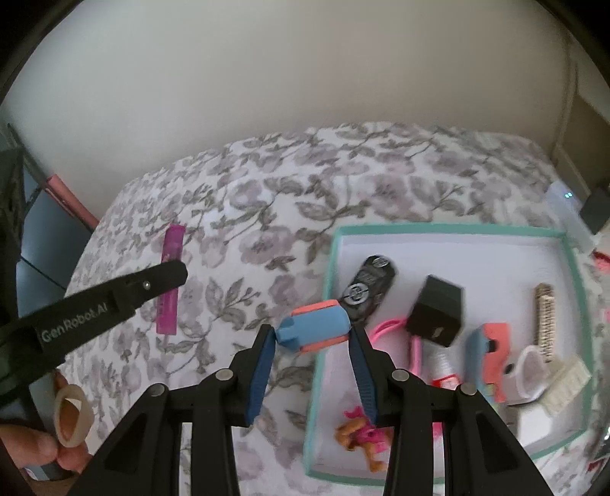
To narrow the gap between the blue-and-coral plastic block at <313, 326> and the black cube adapter by nudging only the black cube adapter, which side of the black cube adapter do you touch, left or right, in the camera's view?
=> right
To get the blue-and-coral plastic block at <313, 326> sharp after focusing on the black car key fob, would the focus have to move farther out?
=> no
From the viewpoint of someone facing the lens, which side is the blue-and-coral plastic block at <313, 326> on when compared to the black cube adapter, left or right?
=> right
If both were the same real size, which would look smaller in the photo: the black car key fob or the blue-and-coral plastic block at <313, 326>?
=> the black car key fob
